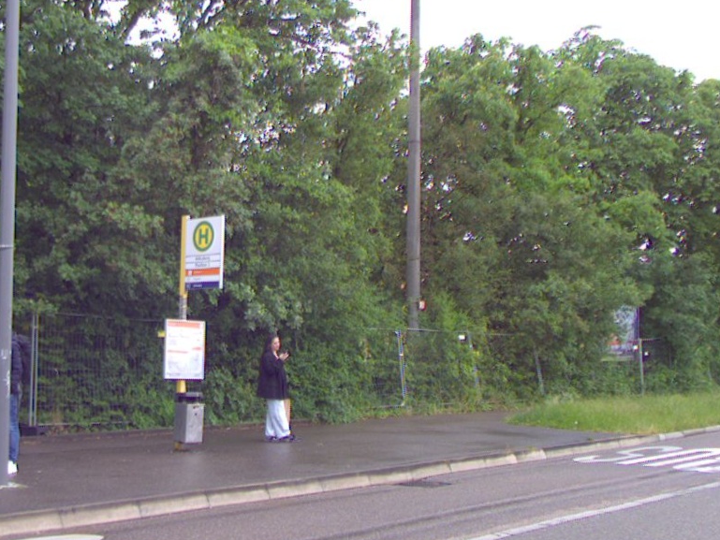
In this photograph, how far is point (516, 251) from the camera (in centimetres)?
2999

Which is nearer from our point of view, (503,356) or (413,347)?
(413,347)

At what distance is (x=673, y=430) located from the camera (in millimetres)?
20685

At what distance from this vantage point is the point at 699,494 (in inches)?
472

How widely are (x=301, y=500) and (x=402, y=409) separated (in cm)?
1179

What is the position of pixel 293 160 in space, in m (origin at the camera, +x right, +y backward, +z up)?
(-1.38, -19.27, 2.13)

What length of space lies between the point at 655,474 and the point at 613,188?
24.5m

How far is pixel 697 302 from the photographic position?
35441mm

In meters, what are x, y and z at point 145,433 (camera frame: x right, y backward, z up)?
(-3.58, -15.36, -2.65)

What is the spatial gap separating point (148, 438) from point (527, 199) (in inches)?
684

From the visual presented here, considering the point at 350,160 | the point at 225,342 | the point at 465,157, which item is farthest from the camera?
the point at 465,157

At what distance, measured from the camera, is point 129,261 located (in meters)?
14.2

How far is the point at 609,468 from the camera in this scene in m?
14.5

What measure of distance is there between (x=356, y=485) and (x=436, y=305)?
13.5 m

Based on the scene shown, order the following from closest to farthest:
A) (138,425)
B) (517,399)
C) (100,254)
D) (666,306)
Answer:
(100,254)
(138,425)
(517,399)
(666,306)

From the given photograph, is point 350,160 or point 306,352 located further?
point 350,160

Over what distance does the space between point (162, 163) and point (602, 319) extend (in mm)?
18064

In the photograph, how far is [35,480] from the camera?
31.8ft

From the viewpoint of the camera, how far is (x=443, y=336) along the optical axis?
2501 cm

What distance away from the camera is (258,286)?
18.3 m

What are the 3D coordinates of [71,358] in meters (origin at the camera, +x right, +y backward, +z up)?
(-5.02, -15.79, -1.47)

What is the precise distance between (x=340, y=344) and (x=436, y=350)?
14.6ft
